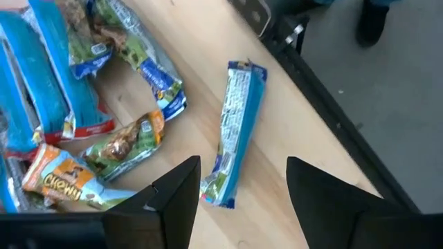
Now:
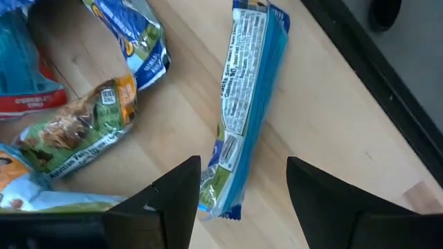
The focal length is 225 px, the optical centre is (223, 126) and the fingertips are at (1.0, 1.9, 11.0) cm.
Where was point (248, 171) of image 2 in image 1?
[239, 175]
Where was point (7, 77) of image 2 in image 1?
[84, 115]
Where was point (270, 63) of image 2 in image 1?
[252, 105]
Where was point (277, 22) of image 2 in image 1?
[257, 77]
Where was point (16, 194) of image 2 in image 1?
[90, 191]
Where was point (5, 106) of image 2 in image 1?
[80, 133]
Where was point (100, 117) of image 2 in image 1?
[140, 140]
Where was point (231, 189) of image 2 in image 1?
[227, 188]
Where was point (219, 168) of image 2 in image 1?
[219, 173]
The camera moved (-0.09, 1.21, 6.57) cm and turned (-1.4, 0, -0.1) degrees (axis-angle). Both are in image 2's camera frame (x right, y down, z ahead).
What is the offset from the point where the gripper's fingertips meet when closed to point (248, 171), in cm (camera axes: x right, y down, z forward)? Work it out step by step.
In image 1: (239, 175)
Lens distortion: small
Corrected for the turn = (239, 175) rotated by (1.4, 0, 0.1) degrees = (239, 169)
Shift in x = 239 - 248 = -9 px, too small to triangulate
Estimated depth: about 12.2 cm
Right of the camera = (x - centre x) * depth / focal length = (248 - 223) * 12.2 / 225 = 1.4 cm
Down from the camera = (y - centre y) * depth / focal length = (171 - 126) * 12.2 / 225 = 2.4 cm
Offset = (right, down, depth) - fingertips = (1.4, 2.4, 12.2) - (1.0, 1.9, 11.0) = (0.4, 0.5, 1.2) cm
Would the fingertips close on that exact spot? maybe
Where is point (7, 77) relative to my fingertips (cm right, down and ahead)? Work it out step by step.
In image 1: (84, 115)
Lens distortion: small
Corrected for the turn = (84, 115) rotated by (1.4, 0, 0.1) degrees = (84, 109)
Shift in x = 84 - 7 = 77 px
Pixels from centre = 84 - 223 = -139 px
Depth = (focal length * move right - pixels from centre * move ahead) / shift = (225 * (-0.09) - (-139) * 6.57) / 77 = (-20.25 - (-913.23)) / 77 = 892.98 / 77 = 11.6 cm
Right of the camera: about -11.3 cm
Down from the camera: about -2.6 cm
Offset = (right, down, depth) - fingertips = (-11.3, -2.6, 11.6) - (1.0, 1.9, 11.0) = (-12.3, -4.5, 0.6) cm
Would the fingertips close on that exact spot? no
